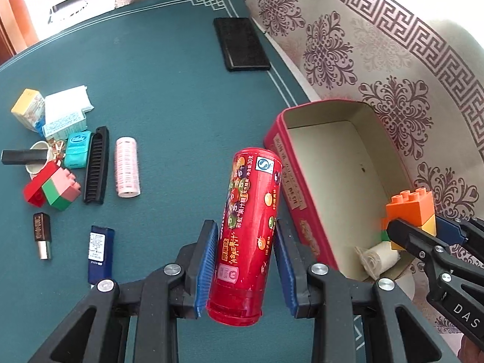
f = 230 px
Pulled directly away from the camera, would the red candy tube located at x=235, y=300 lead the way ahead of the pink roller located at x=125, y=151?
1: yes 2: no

2

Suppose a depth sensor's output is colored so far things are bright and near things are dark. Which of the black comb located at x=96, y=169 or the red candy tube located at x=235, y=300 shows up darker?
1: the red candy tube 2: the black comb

1

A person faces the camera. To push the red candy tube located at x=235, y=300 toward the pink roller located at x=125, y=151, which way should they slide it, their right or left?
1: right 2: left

1

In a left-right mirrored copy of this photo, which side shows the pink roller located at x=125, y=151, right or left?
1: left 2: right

2

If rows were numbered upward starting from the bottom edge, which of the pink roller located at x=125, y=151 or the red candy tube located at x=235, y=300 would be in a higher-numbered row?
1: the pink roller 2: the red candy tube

1

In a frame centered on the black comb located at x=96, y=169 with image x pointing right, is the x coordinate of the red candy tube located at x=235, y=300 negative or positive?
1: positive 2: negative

1

